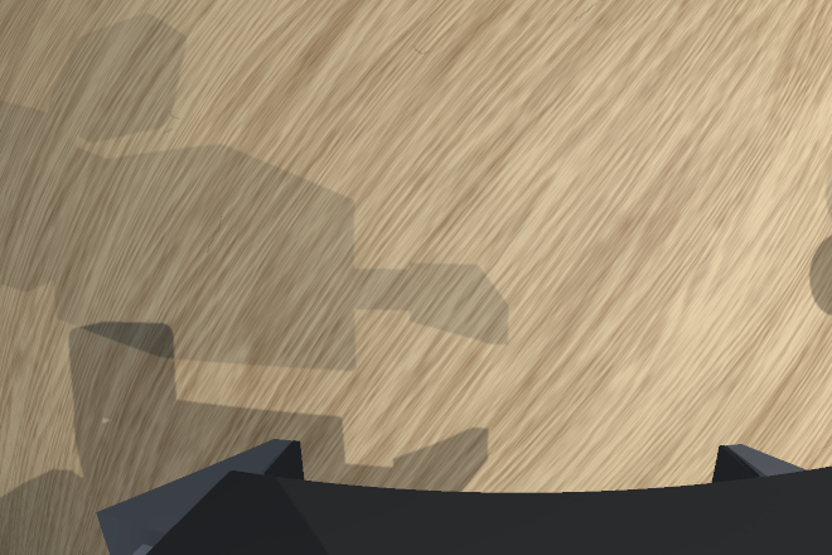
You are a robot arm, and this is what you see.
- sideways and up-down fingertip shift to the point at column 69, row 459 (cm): left: 25.2 / down: 6.6
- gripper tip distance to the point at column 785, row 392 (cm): 17.2
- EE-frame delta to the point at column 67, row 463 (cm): left: 25.6 / down: 6.9 / forward: 9.0
